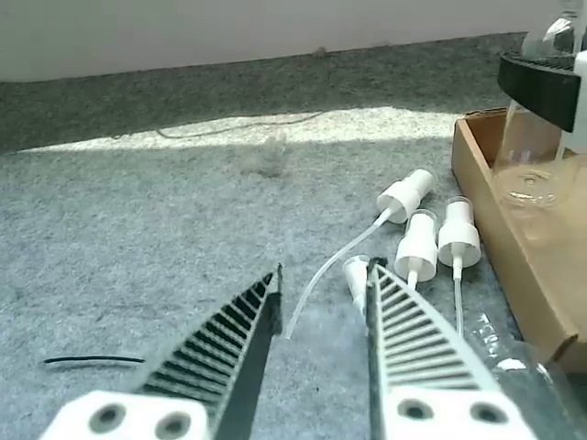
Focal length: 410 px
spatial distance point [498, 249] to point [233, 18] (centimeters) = 33.4
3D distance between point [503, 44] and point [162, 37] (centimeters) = 33.6
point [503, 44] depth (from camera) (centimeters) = 38.7
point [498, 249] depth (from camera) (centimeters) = 21.9
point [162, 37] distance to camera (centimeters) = 43.1
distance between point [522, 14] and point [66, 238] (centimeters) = 43.9
